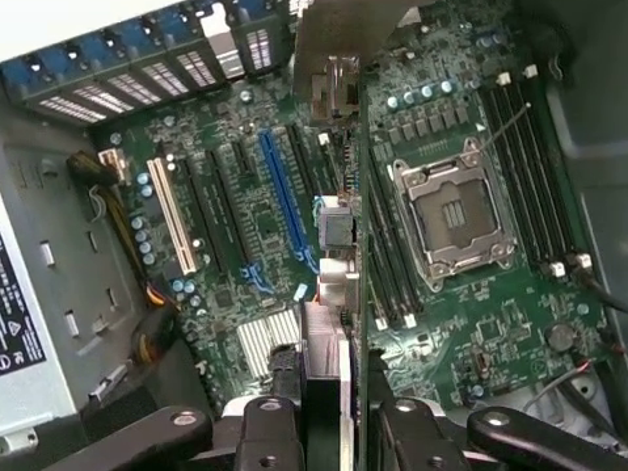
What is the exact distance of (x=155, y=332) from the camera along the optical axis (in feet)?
1.04

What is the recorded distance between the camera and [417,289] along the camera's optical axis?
0.39 metres

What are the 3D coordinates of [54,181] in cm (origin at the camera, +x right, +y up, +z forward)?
(-15.2, 3.1, 29.4)

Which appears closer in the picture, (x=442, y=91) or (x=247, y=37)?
(x=247, y=37)

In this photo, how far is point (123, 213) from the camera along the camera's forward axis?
367mm

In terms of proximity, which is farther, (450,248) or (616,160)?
(450,248)

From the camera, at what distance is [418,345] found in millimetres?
395

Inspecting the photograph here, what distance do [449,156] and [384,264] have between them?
93 mm

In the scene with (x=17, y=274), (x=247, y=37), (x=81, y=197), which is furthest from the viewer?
(x=81, y=197)

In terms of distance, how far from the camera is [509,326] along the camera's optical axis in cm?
39.7

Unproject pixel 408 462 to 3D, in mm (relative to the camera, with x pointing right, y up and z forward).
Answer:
(16, -38, 88)

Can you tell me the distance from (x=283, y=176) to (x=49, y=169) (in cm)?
15.4

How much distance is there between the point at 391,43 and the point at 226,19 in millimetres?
154

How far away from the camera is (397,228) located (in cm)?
38.4

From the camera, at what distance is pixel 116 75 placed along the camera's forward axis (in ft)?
0.90

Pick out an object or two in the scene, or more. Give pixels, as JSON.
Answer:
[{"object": "gpu", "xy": [332, 291]}]

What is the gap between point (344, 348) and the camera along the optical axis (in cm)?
13.6

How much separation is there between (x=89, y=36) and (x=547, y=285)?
0.35m
